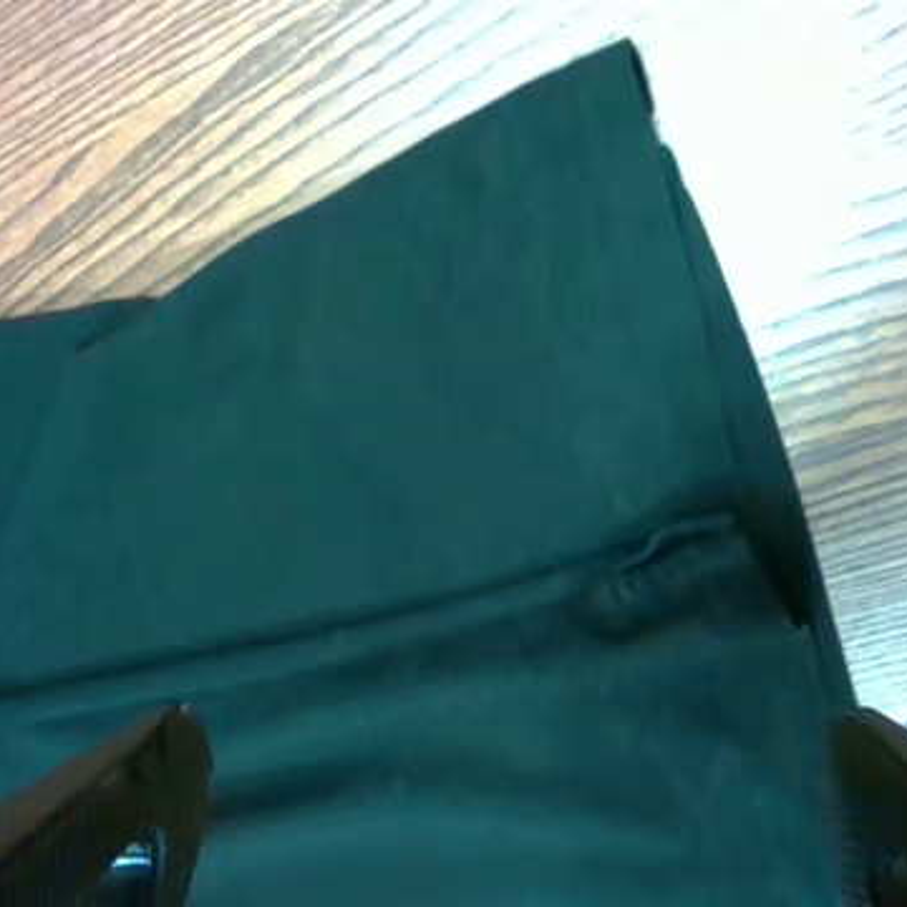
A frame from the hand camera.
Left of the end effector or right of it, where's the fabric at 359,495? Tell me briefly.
left
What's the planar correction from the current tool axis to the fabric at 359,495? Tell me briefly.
Move the gripper 58mm left and 70mm down.
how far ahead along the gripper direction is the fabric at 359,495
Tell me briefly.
196mm ahead.
